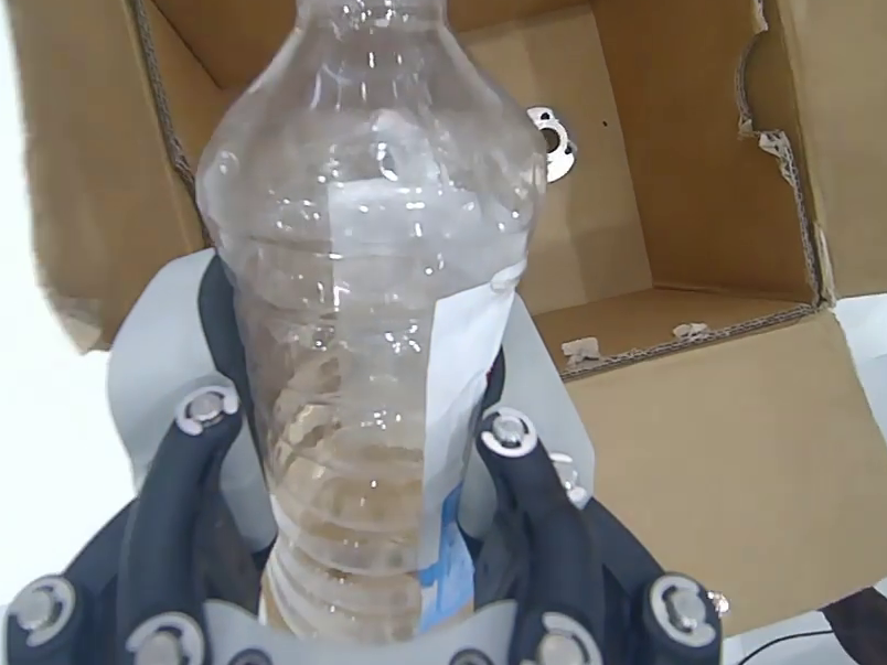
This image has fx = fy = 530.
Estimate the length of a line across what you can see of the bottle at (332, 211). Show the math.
Actual size ≈ 5.9 cm
Endpoints: (197, 188), (527, 245)
Apparent size = √((527 - 197)² + (245 - 188)²) = 335 px
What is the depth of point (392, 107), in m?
0.081
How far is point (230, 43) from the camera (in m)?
0.317
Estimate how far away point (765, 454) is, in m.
0.227
